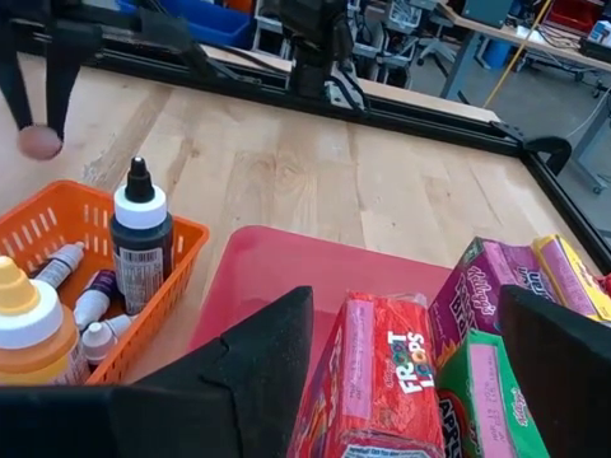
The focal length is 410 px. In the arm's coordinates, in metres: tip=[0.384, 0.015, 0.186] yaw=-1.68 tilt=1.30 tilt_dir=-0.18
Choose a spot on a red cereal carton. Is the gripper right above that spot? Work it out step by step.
Red cereal carton: at (369, 411)
Going straight down, the gripper lands at: (348, 427)
Error right in the image ≈ 0.008 m
Error up in the image ≈ 0.007 m
Image right, in the arm's axes = (cos(yaw), sin(yaw)) = (cos(-1.68), sin(-1.68)) = (-0.109, -0.994)
Image up, in the arm's axes = (-sin(yaw), cos(yaw)) = (0.994, -0.109)
Move = error right × image right + error up × image up = 0.008 × (-0.109, -0.994) + 0.007 × (0.994, -0.109) = (0.006, -0.009) m
Target = tip + move = (0.384, 0.015) + (0.006, -0.009) = (0.390, 0.006) m
Length of the move = √(0.006² + (-0.009)²) = 0.011 m
Lined up (within 0.02 m)? 0.011 < 0.02, so yes
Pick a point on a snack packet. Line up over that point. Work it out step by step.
Snack packet: at (488, 424)
Going straight down, the gripper lands at: (348, 427)
Error right in the image ≈ 0.058 m
Error up in the image ≈ 0.010 m
Image right, in the arm's axes = (cos(yaw), sin(yaw)) = (cos(-1.68), sin(-1.68)) = (-0.109, -0.994)
Image up, in the arm's axes = (-sin(yaw), cos(yaw)) = (0.994, -0.109)
Move = error right × image right + error up × image up = 0.058 × (-0.109, -0.994) + 0.010 × (0.994, -0.109) = (0.004, -0.059) m
Target = tip + move = (0.384, 0.015) + (0.004, -0.059) = (0.388, -0.044) m
Length of the move = √(0.004² + (-0.059)²) = 0.059 m
Lined up already (within 0.02 m)? 0.059 ≥ 0.02, so no
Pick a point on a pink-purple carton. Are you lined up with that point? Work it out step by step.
Pink-purple carton: at (497, 265)
Going straight down, the gripper lands at: (348, 427)
Error right in the image ≈ 0.085 m
Error up in the image ≈ 0.106 m
Image right, in the arm's axes = (cos(yaw), sin(yaw)) = (cos(-1.68), sin(-1.68)) = (-0.109, -0.994)
Image up, in the arm's axes = (-sin(yaw), cos(yaw)) = (0.994, -0.109)
Move = error right × image right + error up × image up = 0.085 × (-0.109, -0.994) + 0.106 × (0.994, -0.109) = (0.096, -0.096) m
Target = tip + move = (0.384, 0.015) + (0.096, -0.096) = (0.480, -0.081) m
Length of the move = √(0.096² + (-0.096)²) = 0.136 m
Lined up (within 0.02 m)? 0.136 ≥ 0.02, so no
